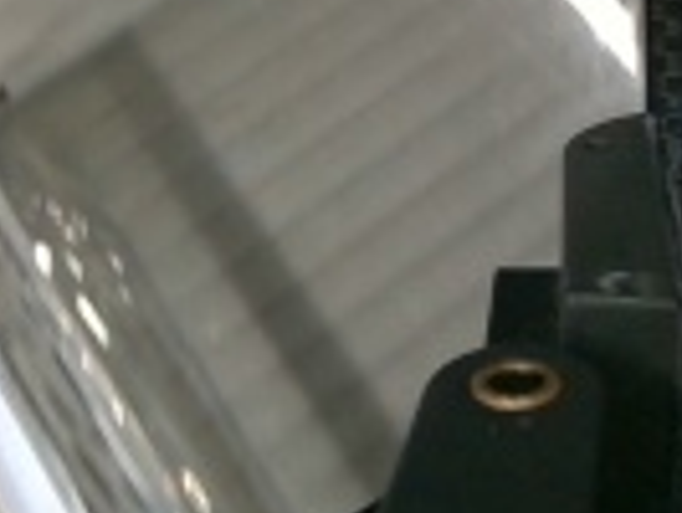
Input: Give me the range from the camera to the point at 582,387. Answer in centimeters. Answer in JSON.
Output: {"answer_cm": 6.9}
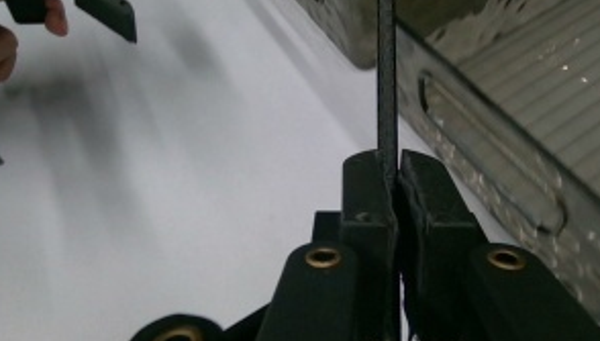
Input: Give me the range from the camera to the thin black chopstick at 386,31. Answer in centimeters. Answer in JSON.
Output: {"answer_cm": 11.0}
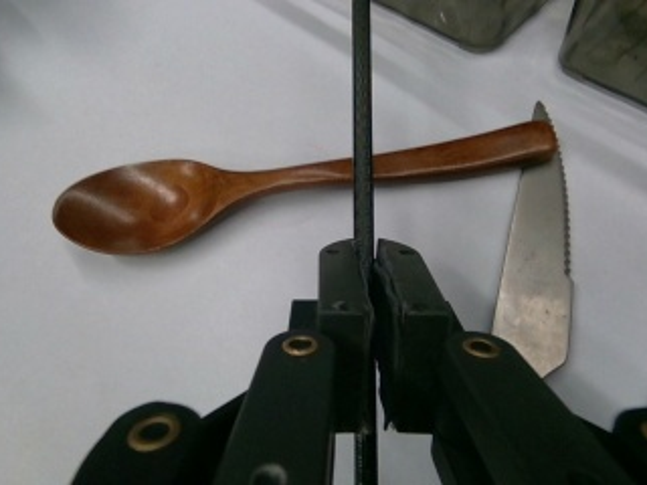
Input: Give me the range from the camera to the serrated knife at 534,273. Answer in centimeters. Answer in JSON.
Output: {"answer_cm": 13.5}
